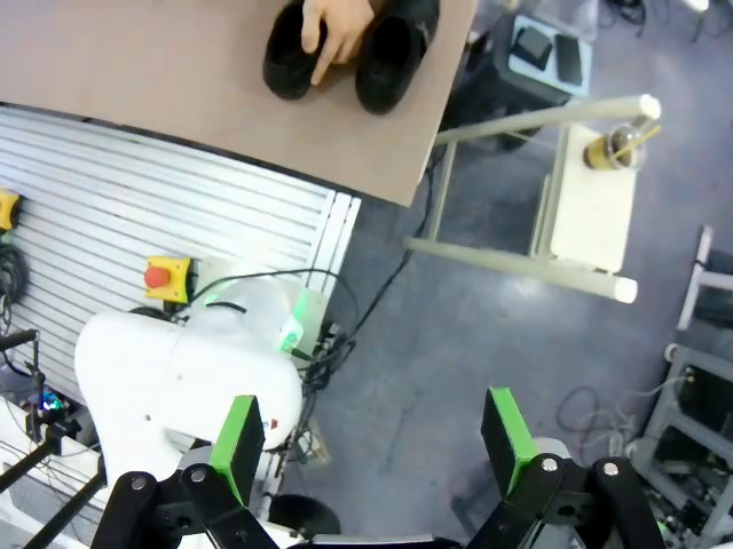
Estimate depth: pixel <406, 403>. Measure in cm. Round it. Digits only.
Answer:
155
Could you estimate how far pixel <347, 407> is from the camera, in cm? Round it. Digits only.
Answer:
154
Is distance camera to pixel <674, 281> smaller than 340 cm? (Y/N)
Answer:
Y
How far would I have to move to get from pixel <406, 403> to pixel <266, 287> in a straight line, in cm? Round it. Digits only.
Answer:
100
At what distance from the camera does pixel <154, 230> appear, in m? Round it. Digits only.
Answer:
0.73
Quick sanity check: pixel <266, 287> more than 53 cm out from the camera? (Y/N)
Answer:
Y
